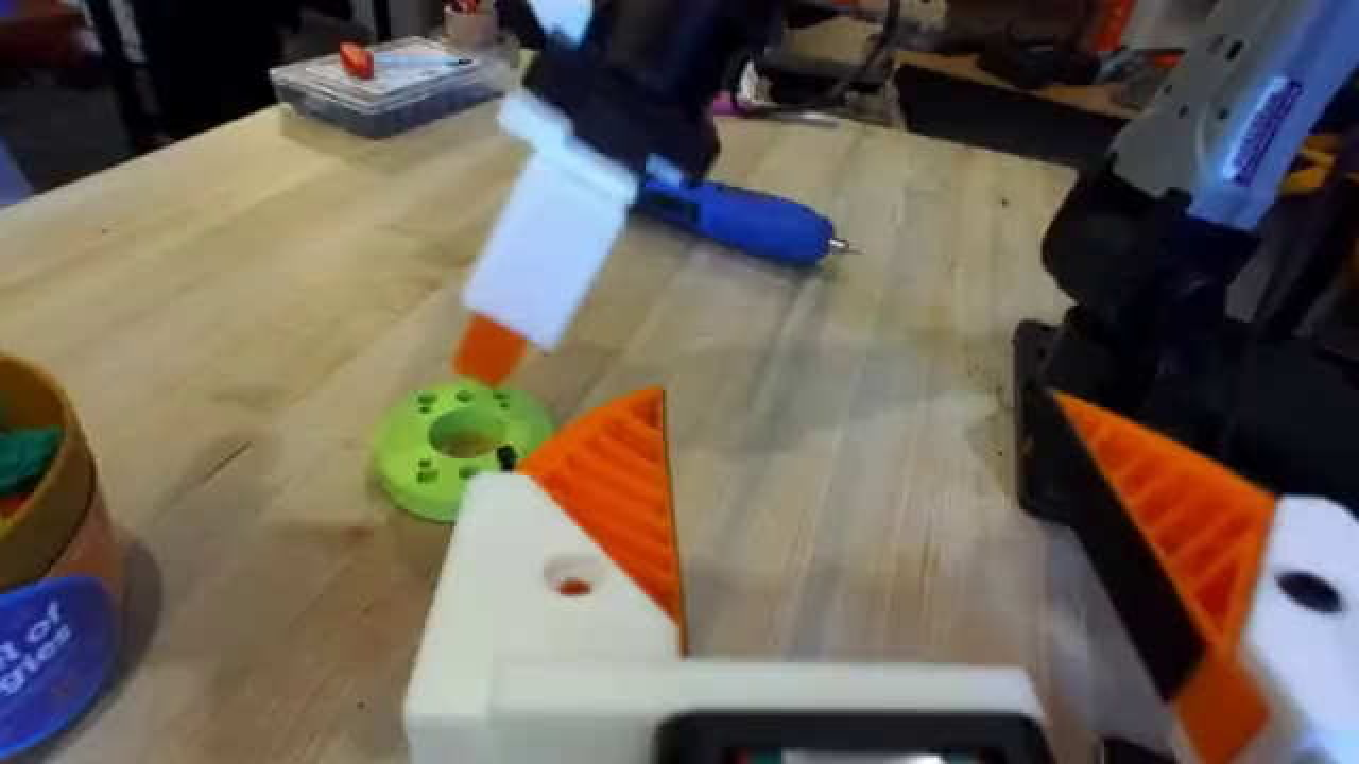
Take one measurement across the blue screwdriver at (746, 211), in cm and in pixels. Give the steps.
Physical size ≈ 4.3 cm
Endpoints: (735, 246), (753, 192)
Apparent size = sqrt((753 - 735)^2 + (246 - 192)^2) = 57 px
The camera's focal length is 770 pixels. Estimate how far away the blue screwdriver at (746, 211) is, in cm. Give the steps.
Distance = focal length * physical size / apparent size = 770 * 4.3 / 57 = 58.1 cm
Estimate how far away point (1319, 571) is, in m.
0.111
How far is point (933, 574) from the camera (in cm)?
37.3
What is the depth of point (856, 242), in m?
0.655
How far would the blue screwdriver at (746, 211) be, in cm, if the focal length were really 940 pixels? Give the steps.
Distance = focal length * physical size / apparent size = 940 * 4.3 / 57 = 70.9 cm
